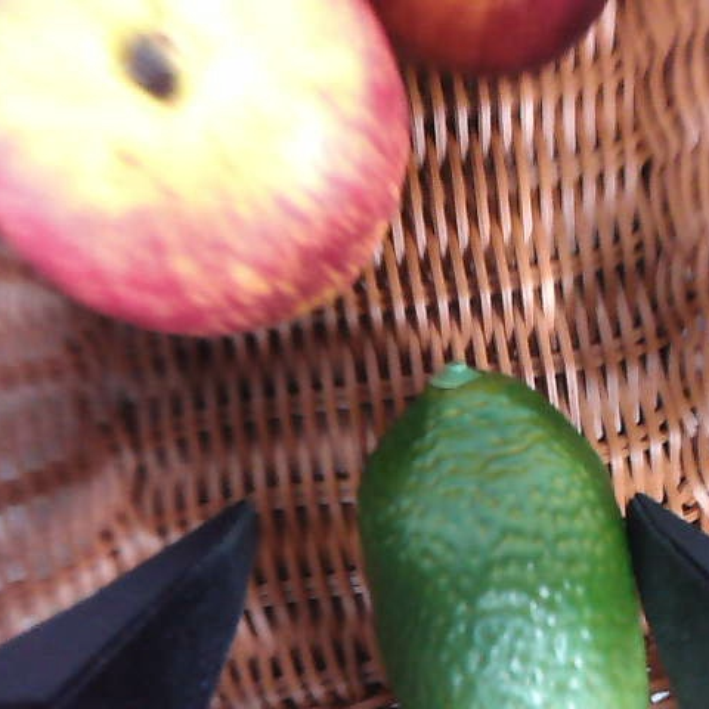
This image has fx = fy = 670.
Which of the avocado @ (499, 554) or the red-yellow apple @ (183, 148) would come nearer the other if slid rightward in the camera's view? The red-yellow apple.
Pick the item nearer the photo's left edge: the red-yellow apple @ (183, 148) or the avocado @ (499, 554)? The red-yellow apple.
